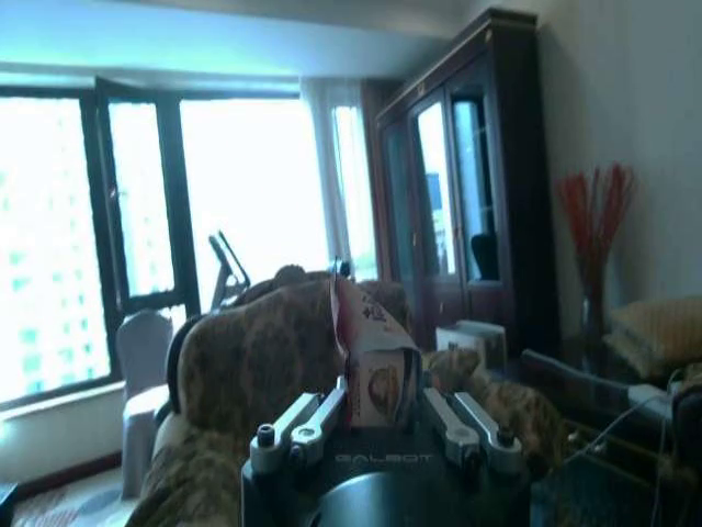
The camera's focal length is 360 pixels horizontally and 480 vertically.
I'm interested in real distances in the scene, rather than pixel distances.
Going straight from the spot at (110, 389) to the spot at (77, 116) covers 1.67 m.
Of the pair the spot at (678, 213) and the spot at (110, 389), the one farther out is the spot at (110, 389).
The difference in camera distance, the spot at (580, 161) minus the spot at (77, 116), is -0.68 m.
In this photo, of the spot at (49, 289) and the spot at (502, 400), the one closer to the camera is the spot at (502, 400).
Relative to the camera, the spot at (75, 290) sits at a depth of 2.84 m.
